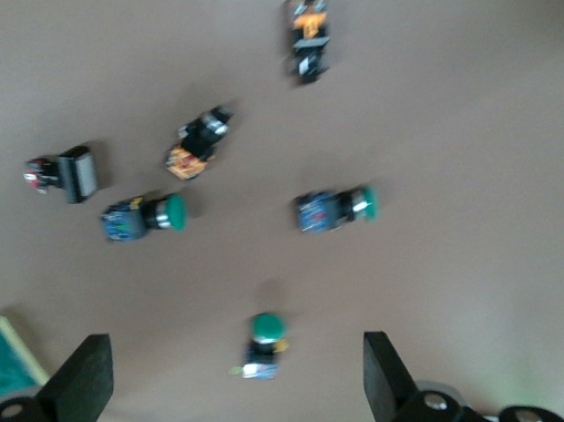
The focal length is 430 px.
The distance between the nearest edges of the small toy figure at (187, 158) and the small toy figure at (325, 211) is 0.097 meters.
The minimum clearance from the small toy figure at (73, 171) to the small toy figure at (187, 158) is 0.074 meters.
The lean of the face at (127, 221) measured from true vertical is 82 deg.
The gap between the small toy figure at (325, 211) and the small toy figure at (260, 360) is 0.119 meters.
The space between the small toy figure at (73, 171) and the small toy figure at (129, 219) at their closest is 0.022 meters.
